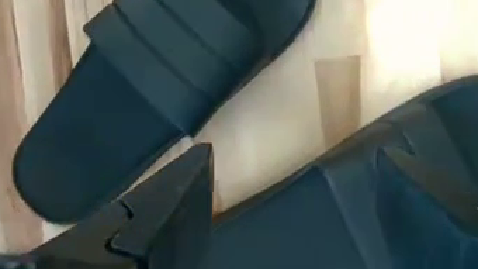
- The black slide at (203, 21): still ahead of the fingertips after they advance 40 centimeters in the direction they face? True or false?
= False
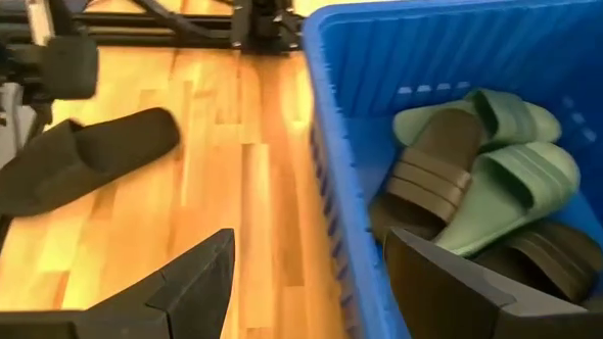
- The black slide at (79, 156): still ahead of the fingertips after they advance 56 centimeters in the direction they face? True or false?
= False
